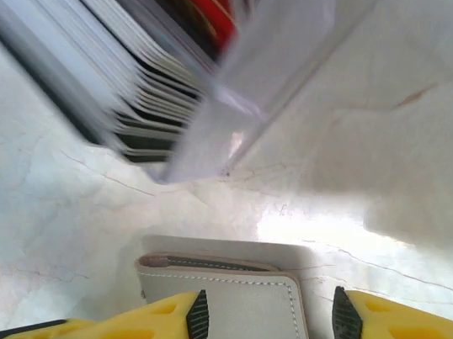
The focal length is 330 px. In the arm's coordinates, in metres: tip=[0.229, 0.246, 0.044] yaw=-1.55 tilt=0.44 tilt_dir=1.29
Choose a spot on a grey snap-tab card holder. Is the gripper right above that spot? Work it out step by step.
Grey snap-tab card holder: at (258, 333)
Going straight down, the gripper lands at: (309, 246)
Gap right in the picture ≈ -0.017 m
Gap up in the picture ≈ -0.038 m
Picture right, in the arm's axes = (cos(yaw), sin(yaw)) = (cos(-1.55), sin(-1.55)) = (0.021, -1.000)
Picture up, in the arm's axes = (-sin(yaw), cos(yaw)) = (1.000, 0.021)
Move = gap right · picture right + gap up · picture up = -0.017 · (0.021, -1.000) + (-0.038) · (1.000, 0.021) = (-0.038, 0.016) m
Goal = tip + move = (0.229, 0.246) + (-0.038, 0.016) = (0.191, 0.262) m
Distance to move = √((-0.038)² + 0.016²) = 0.041 m
Lined up (within 0.02 m)? 0.041 ≥ 0.02, so no
